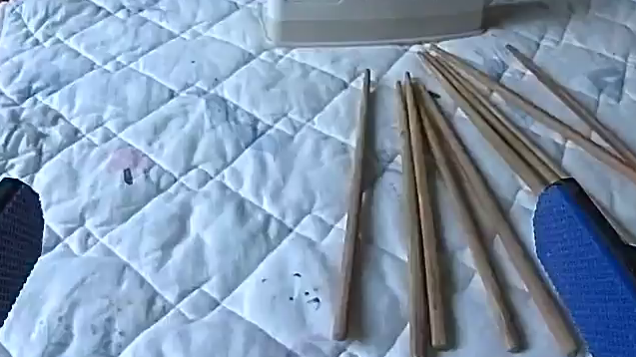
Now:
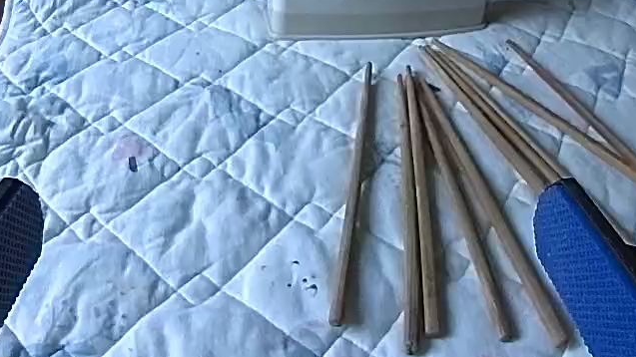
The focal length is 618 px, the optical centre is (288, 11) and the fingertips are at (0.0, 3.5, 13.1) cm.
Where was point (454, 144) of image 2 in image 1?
[456, 151]
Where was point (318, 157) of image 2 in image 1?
[318, 166]
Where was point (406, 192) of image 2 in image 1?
[409, 201]
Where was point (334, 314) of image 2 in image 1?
[338, 328]
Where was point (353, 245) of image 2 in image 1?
[356, 256]
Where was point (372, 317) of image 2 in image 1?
[377, 330]
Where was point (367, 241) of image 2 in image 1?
[371, 253]
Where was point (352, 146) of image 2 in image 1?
[353, 154]
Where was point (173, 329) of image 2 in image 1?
[172, 346]
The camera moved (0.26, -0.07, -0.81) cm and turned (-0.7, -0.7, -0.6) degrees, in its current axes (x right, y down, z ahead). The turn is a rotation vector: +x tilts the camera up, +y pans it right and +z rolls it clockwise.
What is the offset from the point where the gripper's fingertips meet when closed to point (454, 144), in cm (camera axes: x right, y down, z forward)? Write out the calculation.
Same point in image 1: (456, 151)
Lens distortion: small
With the camera's turn undone = (456, 151) rotated by (0.7, 0.7, 0.6) degrees = (462, 145)
Disparity in x = 462 − 454 = 8 px, too small to triangulate
Estimated depth ≈ 37.0 cm
Right of the camera ≈ 10.4 cm
Down from the camera ≈ 8.3 cm
Offset = (right, down, depth) − fingertips = (10.4, 8.3, 37.0) − (0.0, 3.5, 13.1) = (10.4, 4.8, 23.9) cm
Would closing now pinch that exact spot? no
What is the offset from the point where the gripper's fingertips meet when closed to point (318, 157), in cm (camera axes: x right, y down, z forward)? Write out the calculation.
Same point in image 1: (318, 166)
Lens distortion: small
With the camera's turn undone = (318, 166) rotated by (0.7, 0.7, 0.6) degrees = (324, 158)
Disparity in x = 324 − 318 = 6 px, too small to triangulate
Estimated depth ≈ 36.4 cm
Right of the camera = (x − centre x) × depth ÷ focal length = (318 − 288) × 36.4 ÷ 618 = 1.8 cm
Down from the camera = (y − centre y) × depth ÷ focal length = (157 − 11) × 36.4 ÷ 618 = 8.6 cm
Offset = (right, down, depth) − fingertips = (1.8, 8.6, 36.4) − (0.0, 3.5, 13.1) = (1.8, 5.1, 23.3) cm
Would closing now pinch that exact spot? no
